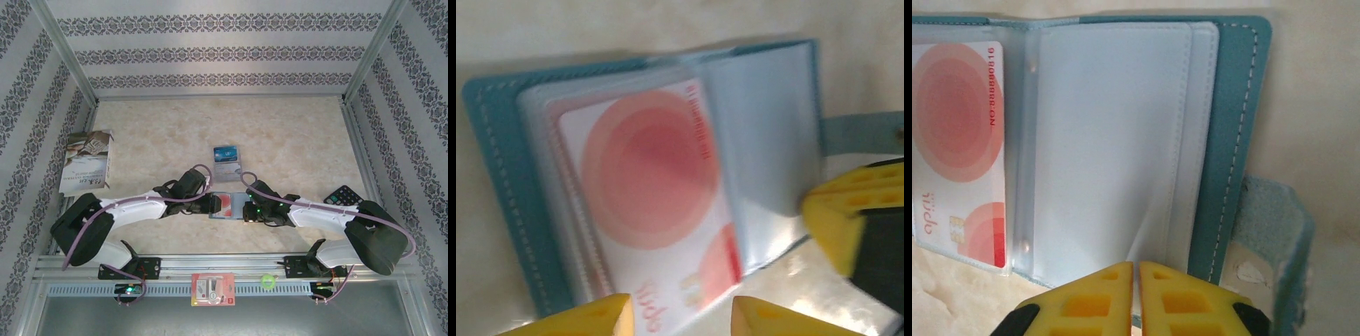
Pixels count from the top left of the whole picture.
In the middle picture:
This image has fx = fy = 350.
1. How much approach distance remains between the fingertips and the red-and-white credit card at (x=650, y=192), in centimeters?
3.8
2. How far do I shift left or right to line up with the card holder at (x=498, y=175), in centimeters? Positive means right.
-5.3
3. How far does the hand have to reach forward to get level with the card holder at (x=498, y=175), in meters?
0.019
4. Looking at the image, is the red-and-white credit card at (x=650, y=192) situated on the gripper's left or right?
left
